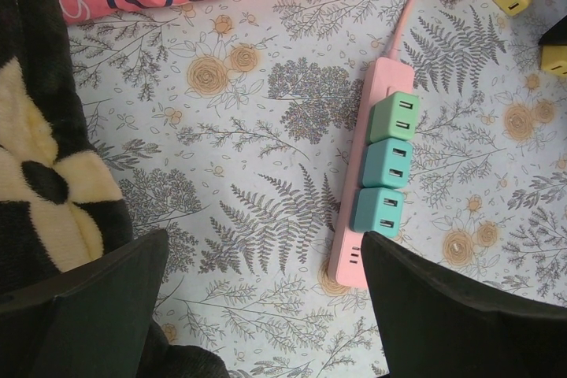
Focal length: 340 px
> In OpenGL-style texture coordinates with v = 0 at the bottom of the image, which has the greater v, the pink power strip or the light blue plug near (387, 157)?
The pink power strip
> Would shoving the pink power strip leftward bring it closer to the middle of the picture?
Yes
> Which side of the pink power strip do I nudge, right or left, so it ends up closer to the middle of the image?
Right
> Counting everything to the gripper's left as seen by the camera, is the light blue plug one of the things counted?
No
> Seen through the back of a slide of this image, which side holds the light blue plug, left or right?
Left
